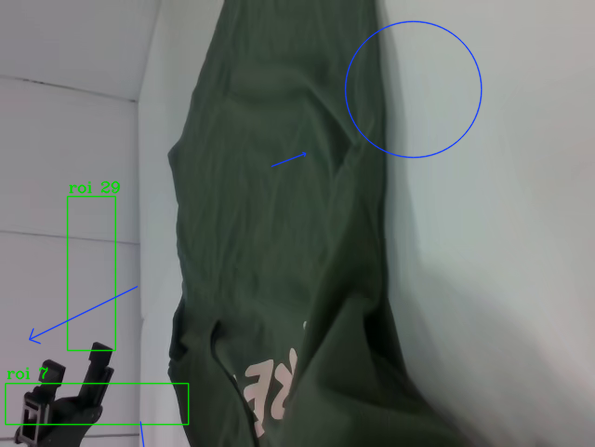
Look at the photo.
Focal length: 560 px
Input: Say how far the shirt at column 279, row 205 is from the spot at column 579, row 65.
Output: 28.4 centimetres
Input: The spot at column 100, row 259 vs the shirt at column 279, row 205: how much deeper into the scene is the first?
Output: 67.2 centimetres
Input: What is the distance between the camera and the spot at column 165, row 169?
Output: 99.0 centimetres
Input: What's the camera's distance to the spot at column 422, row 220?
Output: 28.9 centimetres
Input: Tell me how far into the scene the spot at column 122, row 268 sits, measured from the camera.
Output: 114.6 centimetres
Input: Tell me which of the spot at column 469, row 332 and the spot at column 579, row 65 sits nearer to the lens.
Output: the spot at column 579, row 65
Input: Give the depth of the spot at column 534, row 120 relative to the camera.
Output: 23.1 centimetres
